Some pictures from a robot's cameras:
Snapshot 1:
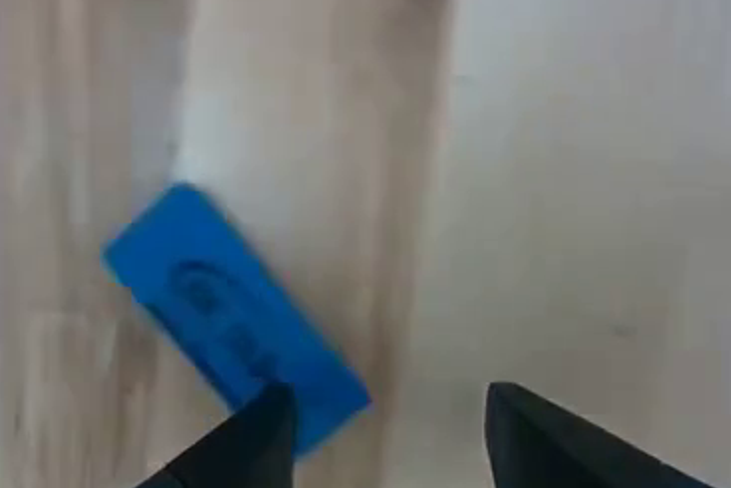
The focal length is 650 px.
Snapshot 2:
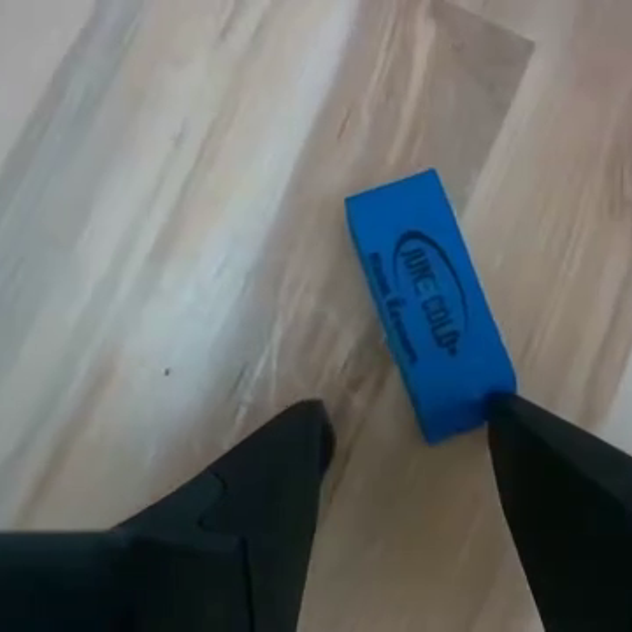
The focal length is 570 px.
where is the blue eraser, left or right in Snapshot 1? left
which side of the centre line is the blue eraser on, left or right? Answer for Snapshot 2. right
